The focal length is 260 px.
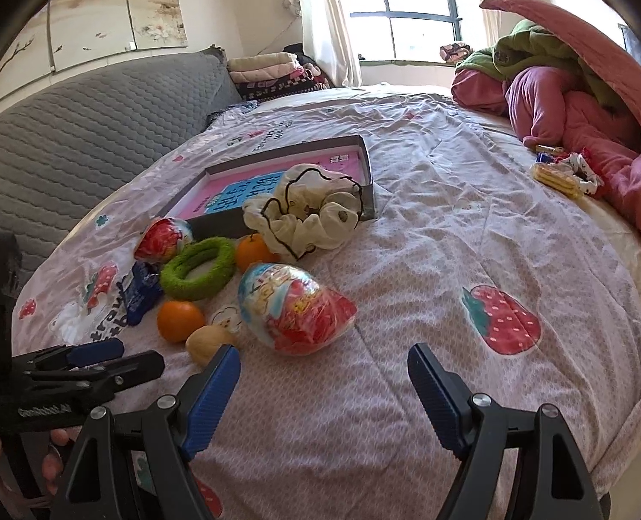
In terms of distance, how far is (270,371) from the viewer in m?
0.151

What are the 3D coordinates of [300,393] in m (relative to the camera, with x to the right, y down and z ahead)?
(-0.012, 0.077, 0.137)

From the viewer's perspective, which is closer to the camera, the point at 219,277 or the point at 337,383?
the point at 337,383

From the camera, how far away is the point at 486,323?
0.483 feet

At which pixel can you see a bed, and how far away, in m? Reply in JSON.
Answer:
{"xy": [414, 235], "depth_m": 0.227}

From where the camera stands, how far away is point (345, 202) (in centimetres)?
21.5

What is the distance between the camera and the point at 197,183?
0.436m

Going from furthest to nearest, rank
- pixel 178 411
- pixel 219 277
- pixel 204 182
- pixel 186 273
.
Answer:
1. pixel 204 182
2. pixel 186 273
3. pixel 219 277
4. pixel 178 411

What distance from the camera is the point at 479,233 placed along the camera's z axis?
0.697ft

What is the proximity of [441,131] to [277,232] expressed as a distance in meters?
0.489

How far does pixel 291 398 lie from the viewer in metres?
0.135

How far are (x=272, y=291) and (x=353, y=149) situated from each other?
35.8 cm

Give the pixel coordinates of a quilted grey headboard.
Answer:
(72, 129)

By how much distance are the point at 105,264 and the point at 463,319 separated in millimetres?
448

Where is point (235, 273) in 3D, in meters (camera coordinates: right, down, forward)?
(-0.077, 0.012, 0.229)

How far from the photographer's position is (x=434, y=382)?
0.264ft

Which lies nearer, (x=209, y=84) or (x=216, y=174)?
(x=216, y=174)

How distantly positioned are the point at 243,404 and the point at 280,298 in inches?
2.72

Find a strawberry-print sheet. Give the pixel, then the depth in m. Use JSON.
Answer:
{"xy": [457, 363], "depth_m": 0.129}

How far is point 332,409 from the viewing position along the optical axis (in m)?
0.126

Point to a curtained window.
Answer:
(414, 22)
